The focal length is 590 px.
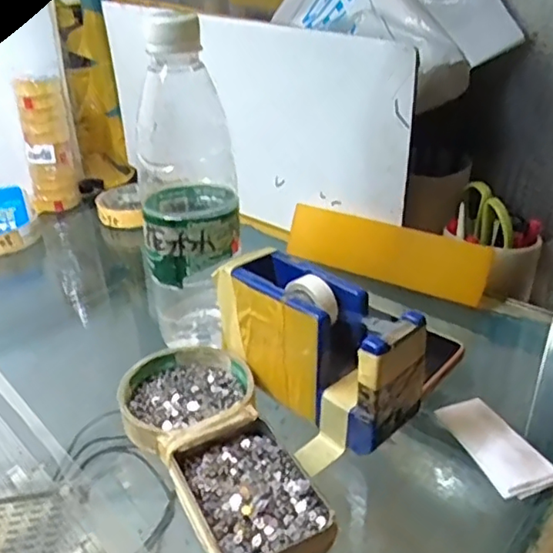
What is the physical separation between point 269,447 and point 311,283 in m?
0.099

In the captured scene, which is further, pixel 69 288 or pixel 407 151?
pixel 69 288

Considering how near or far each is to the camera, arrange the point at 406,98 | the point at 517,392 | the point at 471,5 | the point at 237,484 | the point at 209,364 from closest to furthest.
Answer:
the point at 237,484 → the point at 209,364 → the point at 406,98 → the point at 471,5 → the point at 517,392

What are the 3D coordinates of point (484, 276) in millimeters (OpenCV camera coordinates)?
(170, 0, 482)

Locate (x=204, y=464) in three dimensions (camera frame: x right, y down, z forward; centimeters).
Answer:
(-4.0, 10.6, 32.9)

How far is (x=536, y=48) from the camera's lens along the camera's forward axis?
1.648ft

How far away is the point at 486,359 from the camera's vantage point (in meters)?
0.623

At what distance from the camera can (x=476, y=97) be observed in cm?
54.6

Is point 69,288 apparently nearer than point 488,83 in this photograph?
No

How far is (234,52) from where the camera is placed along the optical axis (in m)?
0.560

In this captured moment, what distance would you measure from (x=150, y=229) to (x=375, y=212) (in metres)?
0.233

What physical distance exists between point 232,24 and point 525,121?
28.0cm

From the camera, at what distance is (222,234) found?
384 millimetres

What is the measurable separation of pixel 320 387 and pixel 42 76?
1.613 feet

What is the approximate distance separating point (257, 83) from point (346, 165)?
0.118m

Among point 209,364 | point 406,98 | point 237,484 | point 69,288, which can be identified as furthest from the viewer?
point 69,288

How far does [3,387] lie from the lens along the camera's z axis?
36.3 cm

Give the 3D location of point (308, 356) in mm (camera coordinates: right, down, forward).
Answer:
(19, 47, 342)

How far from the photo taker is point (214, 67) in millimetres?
583

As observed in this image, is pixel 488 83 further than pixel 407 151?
Yes

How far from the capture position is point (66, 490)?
323mm

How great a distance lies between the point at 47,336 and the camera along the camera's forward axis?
2.483 feet

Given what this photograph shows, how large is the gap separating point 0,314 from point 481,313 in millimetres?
568
